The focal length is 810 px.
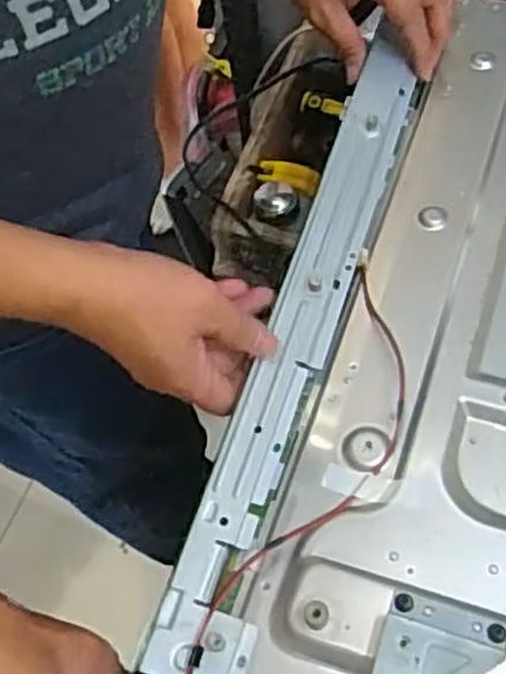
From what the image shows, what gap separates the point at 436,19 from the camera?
1.914ft

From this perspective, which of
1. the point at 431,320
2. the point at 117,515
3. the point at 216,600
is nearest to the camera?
the point at 216,600

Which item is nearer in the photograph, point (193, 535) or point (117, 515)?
point (193, 535)

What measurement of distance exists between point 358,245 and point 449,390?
114mm

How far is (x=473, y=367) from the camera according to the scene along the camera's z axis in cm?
47.6

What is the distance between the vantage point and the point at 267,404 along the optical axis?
0.470 metres

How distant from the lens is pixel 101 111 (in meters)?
0.512

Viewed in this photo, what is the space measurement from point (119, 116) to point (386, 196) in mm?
186

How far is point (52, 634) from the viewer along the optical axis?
1.318 feet

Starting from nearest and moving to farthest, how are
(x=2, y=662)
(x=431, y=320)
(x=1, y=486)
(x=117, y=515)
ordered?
(x=2, y=662)
(x=431, y=320)
(x=117, y=515)
(x=1, y=486)

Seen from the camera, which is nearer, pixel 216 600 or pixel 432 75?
pixel 216 600

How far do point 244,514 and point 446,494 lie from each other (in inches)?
4.39

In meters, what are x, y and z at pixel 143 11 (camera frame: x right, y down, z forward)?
(-0.066, -0.197, 0.489)

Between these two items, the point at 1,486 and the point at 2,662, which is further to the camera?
the point at 1,486

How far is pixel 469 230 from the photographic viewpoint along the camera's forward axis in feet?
1.737

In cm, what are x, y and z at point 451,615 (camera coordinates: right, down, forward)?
(10.0, 14.0, 40.3)

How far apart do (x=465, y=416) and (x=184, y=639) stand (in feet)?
0.646

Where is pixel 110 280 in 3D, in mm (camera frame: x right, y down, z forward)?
(-71, -28, 412)

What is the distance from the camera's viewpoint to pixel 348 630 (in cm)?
40.8

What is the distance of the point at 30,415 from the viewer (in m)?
0.660

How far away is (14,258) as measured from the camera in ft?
1.320

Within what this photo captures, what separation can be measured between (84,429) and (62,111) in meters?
0.315

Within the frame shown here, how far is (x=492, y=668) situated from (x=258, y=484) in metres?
0.151
